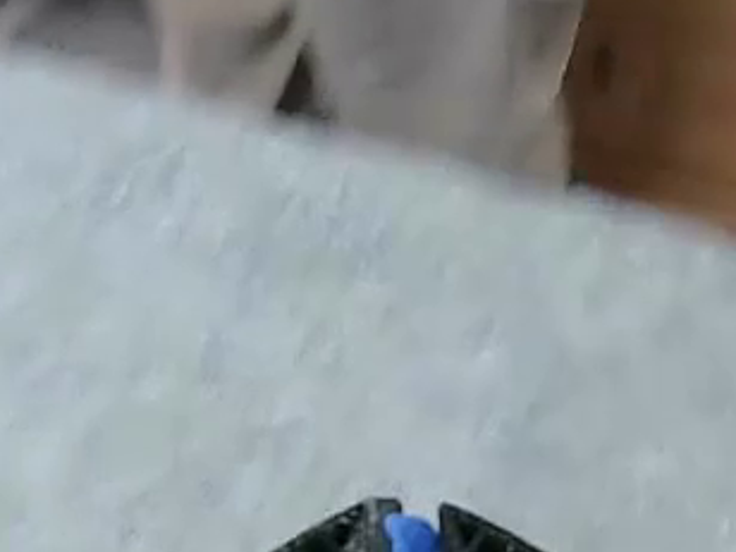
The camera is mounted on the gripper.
Query: Check: the spot at (20, 431) nearer than 20cm to camera?
(A) No
(B) Yes
Result: (A) No
Query: For the log: distance between the spot at (352, 223) and the spot at (194, 541)?
(A) 23.8cm
(B) 15.7cm
Result: (B) 15.7cm
Query: Work out how far the spot at (259, 264) is from the spot at (20, 431).
(A) 6.5cm
(B) 11.2cm
Result: (B) 11.2cm
Query: how far away is the spot at (352, 223) from the camera in this shot
(A) 12.9cm
(B) 6.8cm
(C) 46.1cm
(D) 24.4cm
Result: (C) 46.1cm
Query: Which of these is closer to the viewer: the spot at (182, 256) or the spot at (615, 440)?
(A) the spot at (182, 256)
(B) the spot at (615, 440)
Result: (B) the spot at (615, 440)
